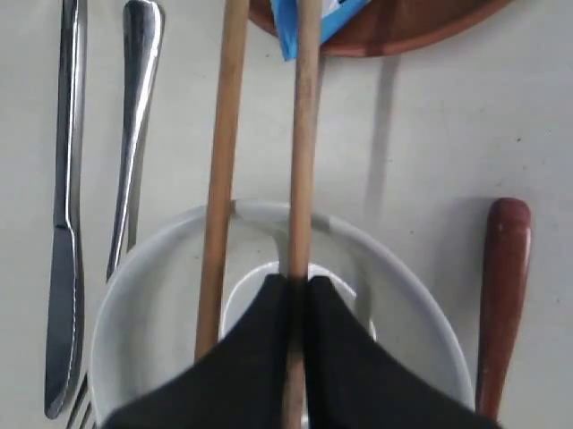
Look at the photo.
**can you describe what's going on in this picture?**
a dark gripper is reaching in from the bottom over a pale tabletop, with a long wooden stick right by its tip. below it there's a white round dish with another wooden stick resting across it, and some metal cutlery lies on the left. a reddish-brown dish with something blue and white in it is at the top, and a dark red handle-like object is on the right.

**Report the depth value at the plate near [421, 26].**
Roughly 0.160 m.

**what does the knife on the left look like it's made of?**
shiny metal

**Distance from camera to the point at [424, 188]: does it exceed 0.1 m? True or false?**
true

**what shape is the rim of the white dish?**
it's round, like a circle.

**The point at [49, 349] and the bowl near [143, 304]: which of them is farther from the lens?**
Looks like the point at [49, 349].

